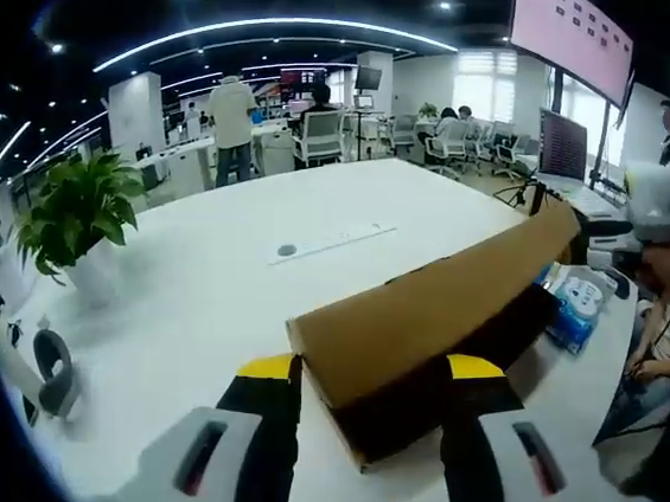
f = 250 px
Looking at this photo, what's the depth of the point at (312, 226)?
1.9 feet
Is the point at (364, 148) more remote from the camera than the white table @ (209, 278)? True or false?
True
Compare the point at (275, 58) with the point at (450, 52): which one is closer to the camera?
The point at (450, 52)
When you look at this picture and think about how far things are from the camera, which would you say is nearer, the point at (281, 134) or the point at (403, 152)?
The point at (281, 134)
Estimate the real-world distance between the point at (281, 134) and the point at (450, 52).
14.3 feet
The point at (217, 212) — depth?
2.3 feet
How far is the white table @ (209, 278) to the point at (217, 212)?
1.1 feet
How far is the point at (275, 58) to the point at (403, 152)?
14.4 feet
